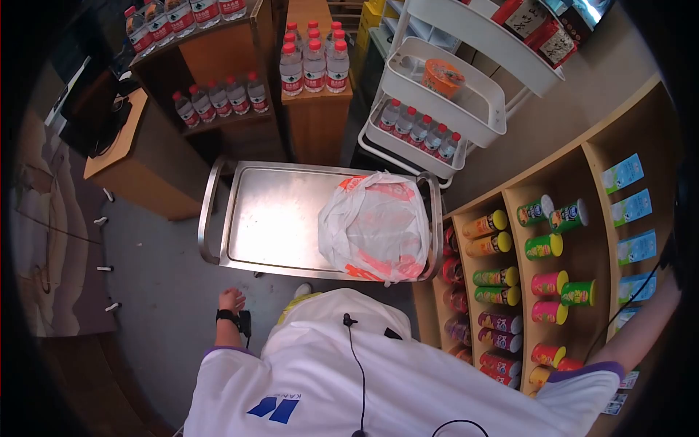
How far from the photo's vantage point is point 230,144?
1.137m

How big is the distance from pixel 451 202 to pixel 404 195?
3.464ft

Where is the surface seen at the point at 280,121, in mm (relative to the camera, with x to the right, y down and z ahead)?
(-260, -348, 758)

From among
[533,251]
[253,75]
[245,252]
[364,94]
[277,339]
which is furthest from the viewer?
[364,94]

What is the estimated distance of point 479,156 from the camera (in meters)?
1.070

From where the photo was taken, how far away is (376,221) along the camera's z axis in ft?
2.513

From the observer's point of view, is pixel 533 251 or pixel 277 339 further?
pixel 533 251

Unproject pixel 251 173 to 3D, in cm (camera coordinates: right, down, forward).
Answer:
(-37.0, -15.3, 76.5)

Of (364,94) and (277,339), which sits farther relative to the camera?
(364,94)

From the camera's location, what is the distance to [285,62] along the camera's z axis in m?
0.469

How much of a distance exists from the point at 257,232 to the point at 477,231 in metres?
0.782

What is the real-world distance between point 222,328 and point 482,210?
89.2 cm

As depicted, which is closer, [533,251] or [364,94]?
[533,251]

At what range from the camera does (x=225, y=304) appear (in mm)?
487

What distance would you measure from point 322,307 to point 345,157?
29.10 inches

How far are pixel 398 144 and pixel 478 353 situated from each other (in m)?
0.914

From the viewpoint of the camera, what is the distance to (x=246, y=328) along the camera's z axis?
1.498 ft

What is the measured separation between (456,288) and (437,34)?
4.060 ft

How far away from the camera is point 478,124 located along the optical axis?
0.568 metres

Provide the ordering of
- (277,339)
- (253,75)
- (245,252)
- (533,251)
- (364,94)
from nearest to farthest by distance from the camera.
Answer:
(277,339) → (533,251) → (253,75) → (245,252) → (364,94)

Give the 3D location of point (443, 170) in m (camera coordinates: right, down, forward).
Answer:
(0.361, -0.169, 0.805)

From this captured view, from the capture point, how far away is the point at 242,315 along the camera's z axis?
0.480 meters

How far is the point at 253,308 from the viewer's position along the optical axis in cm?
118.8
